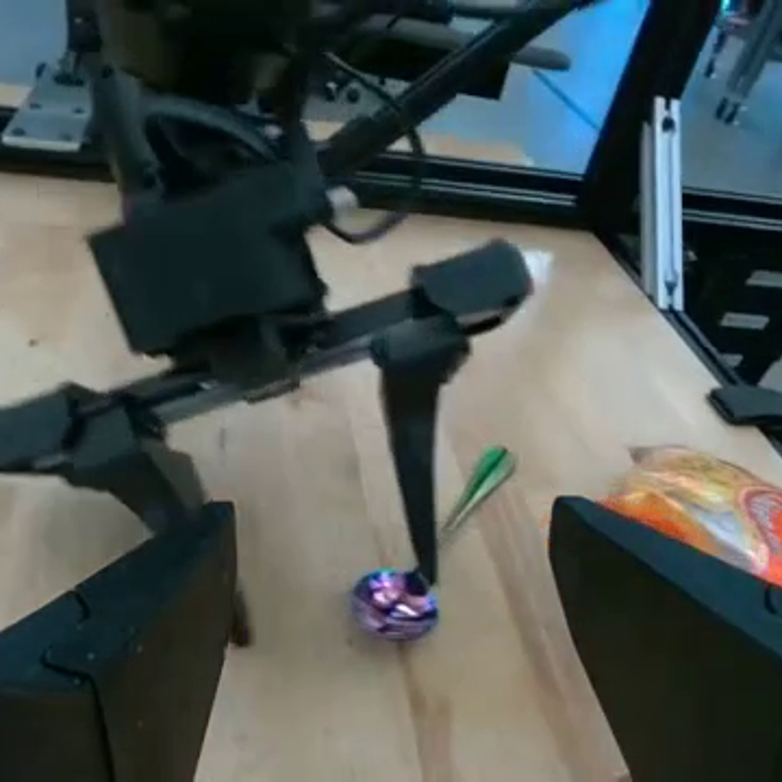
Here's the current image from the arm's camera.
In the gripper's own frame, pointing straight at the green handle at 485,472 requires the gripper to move down.
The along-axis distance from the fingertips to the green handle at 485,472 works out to 194 mm.
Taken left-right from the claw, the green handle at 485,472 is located 63 mm to the right.
